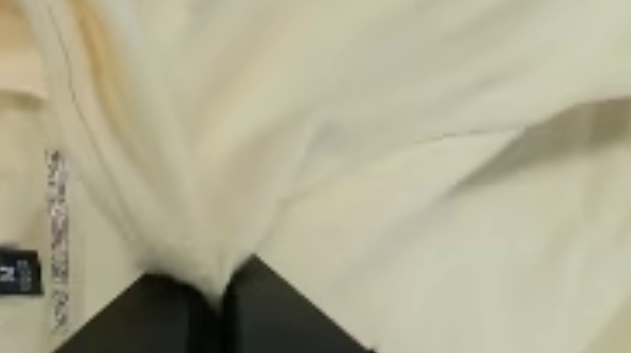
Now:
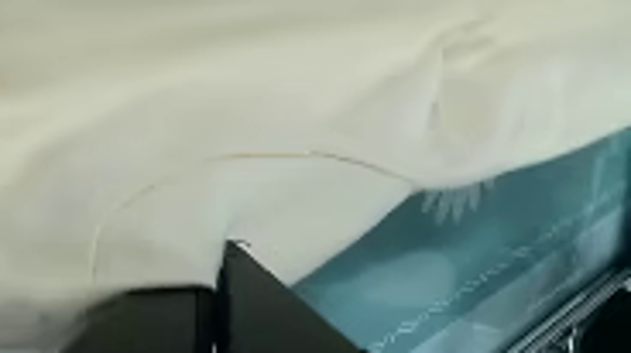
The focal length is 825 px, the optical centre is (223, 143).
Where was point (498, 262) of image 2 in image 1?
out of view
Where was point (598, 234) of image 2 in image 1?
out of view
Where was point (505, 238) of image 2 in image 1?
out of view
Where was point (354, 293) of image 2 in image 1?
out of view
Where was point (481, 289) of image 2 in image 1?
out of view
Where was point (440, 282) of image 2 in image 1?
out of view
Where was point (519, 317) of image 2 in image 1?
out of view
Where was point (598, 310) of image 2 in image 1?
out of view
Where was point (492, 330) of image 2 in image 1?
out of view
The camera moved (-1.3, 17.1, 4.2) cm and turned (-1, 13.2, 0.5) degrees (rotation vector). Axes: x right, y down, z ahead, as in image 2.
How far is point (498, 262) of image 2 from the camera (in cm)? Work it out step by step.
Same point in image 1: out of view, so can't triangulate
Depth by eye ≈ 55.9 cm
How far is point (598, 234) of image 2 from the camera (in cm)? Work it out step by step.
Same point in image 1: out of view, so can't triangulate
Depth by eye ≈ 67.8 cm
